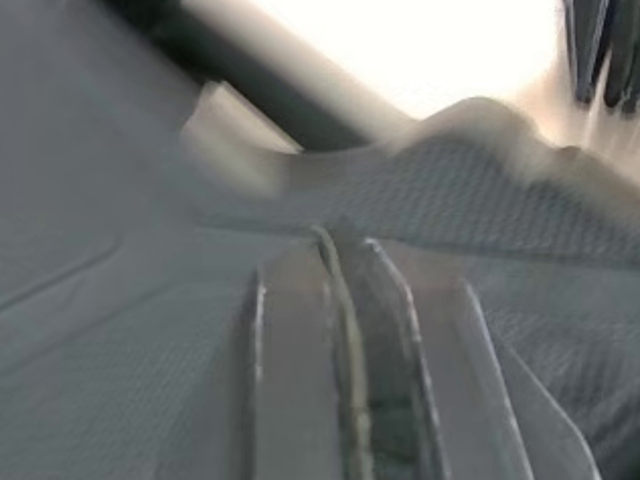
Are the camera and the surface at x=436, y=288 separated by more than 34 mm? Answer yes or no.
Yes.

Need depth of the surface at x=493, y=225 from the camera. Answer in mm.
That's 125 mm.

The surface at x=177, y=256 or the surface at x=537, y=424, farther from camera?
The surface at x=177, y=256, it's more distant.

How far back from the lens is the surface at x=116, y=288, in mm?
It's about 126 mm away.

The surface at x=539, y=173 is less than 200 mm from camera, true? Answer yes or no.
Yes.

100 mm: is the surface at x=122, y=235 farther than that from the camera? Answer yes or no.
Yes.

